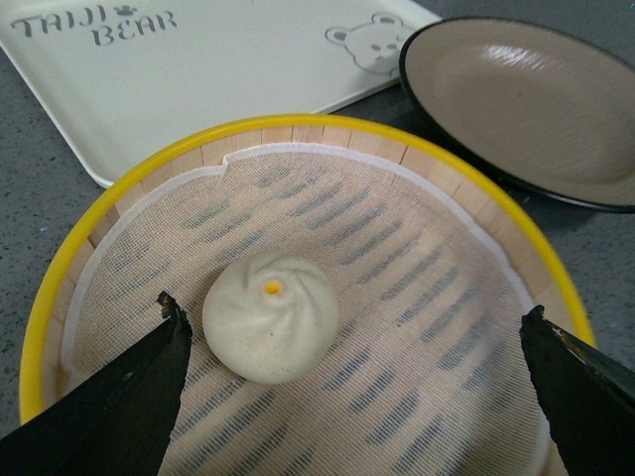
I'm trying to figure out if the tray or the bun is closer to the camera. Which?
the bun
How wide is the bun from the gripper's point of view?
54 mm
